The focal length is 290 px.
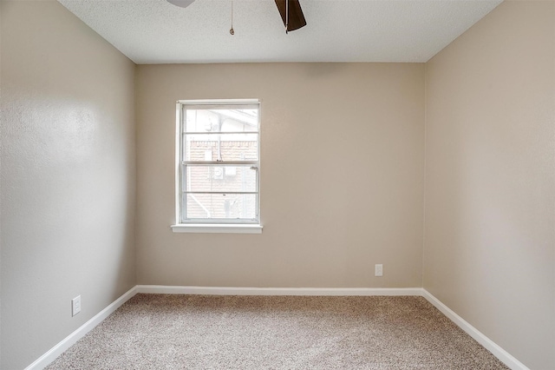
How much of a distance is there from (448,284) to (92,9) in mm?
3578

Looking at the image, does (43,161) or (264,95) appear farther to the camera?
(264,95)

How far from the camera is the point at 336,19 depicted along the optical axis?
216 cm

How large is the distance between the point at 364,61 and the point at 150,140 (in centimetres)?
235

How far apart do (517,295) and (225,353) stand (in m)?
1.96

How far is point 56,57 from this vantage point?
1.98 metres

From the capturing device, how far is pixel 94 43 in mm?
2352

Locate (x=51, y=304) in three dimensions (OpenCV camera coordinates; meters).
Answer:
(-1.53, 0.81, 1.95)

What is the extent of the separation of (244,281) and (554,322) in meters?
2.38

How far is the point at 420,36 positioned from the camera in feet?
7.89

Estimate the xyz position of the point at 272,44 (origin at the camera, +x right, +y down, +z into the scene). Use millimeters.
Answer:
(-42, -1247, 2572)

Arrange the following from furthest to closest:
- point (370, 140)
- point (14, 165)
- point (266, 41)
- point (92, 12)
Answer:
1. point (370, 140)
2. point (266, 41)
3. point (92, 12)
4. point (14, 165)

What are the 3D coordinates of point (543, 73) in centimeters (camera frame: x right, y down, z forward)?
(153, -64, 166)

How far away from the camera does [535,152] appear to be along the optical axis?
5.62 ft

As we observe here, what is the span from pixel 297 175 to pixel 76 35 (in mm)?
2154

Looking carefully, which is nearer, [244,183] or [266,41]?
[266,41]

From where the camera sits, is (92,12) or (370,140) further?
(370,140)

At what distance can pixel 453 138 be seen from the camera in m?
2.48

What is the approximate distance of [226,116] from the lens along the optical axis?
3115 millimetres

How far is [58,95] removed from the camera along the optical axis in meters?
2.00

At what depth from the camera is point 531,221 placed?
5.74ft

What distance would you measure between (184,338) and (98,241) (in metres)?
1.10

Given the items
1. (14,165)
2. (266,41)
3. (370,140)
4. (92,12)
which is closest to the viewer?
(14,165)
